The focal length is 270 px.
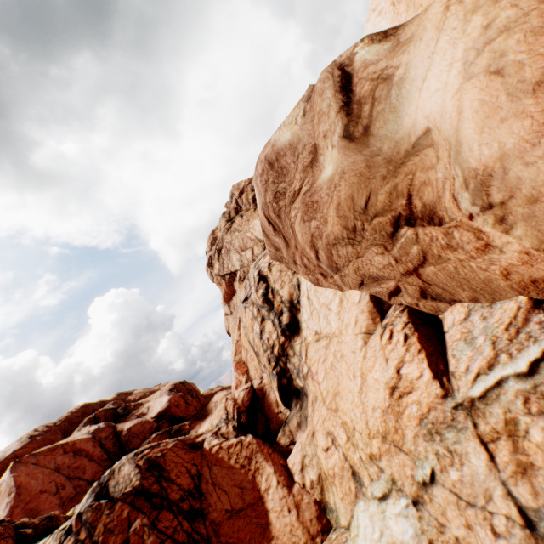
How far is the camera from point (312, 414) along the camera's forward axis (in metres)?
10.9

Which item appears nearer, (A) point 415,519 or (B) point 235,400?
(A) point 415,519

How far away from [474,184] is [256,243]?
26.1 meters

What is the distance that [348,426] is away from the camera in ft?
28.5

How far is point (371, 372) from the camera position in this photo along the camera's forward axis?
8094 millimetres

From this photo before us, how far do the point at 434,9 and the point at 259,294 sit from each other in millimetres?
13217

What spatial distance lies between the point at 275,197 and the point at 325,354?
24.4ft

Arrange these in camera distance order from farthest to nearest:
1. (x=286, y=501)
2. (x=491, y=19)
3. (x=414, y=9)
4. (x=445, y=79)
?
(x=414, y=9)
(x=286, y=501)
(x=445, y=79)
(x=491, y=19)

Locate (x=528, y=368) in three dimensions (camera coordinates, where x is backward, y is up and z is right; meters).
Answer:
(-5.24, -1.86, 4.94)

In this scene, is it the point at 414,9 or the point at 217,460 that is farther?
the point at 414,9

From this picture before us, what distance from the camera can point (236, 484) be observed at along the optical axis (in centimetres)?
1014

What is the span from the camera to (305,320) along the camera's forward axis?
1341 centimetres

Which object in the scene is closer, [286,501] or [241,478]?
[286,501]

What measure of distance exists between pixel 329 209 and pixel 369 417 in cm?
668

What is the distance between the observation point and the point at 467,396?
19.1 ft

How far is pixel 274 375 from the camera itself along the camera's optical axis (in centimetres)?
1370

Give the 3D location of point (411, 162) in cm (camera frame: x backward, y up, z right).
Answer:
(-708, 284, 364)

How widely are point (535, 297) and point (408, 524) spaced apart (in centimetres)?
570

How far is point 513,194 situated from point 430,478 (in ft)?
20.4

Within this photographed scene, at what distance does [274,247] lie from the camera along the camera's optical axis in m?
15.6

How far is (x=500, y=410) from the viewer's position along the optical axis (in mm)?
5297

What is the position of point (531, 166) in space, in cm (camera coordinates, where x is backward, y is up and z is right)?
(-466, 181, 445)

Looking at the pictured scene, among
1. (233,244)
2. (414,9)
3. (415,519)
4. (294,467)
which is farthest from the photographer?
(233,244)
